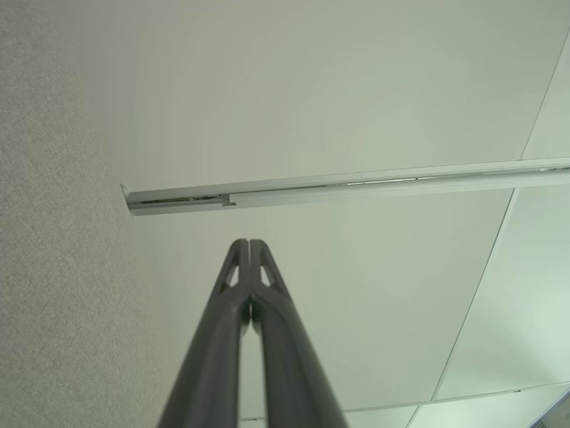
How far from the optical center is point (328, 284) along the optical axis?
0.919m

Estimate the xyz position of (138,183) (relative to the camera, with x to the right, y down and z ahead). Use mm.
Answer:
(-360, -77, 689)

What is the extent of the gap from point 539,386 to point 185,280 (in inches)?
68.55

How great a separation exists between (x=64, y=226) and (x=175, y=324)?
0.776m

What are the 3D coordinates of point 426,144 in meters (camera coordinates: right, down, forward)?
(0.352, -0.174, 0.764)

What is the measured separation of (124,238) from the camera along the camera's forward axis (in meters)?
0.359

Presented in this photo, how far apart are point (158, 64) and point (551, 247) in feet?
4.136

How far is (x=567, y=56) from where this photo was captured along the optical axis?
718 millimetres

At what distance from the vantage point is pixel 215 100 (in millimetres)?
630

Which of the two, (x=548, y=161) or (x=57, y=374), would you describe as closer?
(x=57, y=374)

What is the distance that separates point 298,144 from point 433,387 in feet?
4.140

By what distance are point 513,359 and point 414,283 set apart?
77.7 cm

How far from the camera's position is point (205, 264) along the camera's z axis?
814 millimetres

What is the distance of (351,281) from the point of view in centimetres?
92.9

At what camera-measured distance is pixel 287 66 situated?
625mm

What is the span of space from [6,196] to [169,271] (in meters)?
0.678

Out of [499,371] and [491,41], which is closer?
[491,41]

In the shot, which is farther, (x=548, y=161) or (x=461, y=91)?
(x=548, y=161)

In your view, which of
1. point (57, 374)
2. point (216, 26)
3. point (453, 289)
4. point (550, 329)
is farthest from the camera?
point (550, 329)

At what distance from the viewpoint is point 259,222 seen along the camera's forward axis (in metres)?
0.778

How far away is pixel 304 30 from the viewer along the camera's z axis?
1.966ft

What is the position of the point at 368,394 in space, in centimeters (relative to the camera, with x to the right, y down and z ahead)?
(36.7, 78.8, 126.4)

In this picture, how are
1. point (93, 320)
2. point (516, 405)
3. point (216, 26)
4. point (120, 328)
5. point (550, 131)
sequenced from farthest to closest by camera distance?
point (516, 405)
point (550, 131)
point (216, 26)
point (120, 328)
point (93, 320)
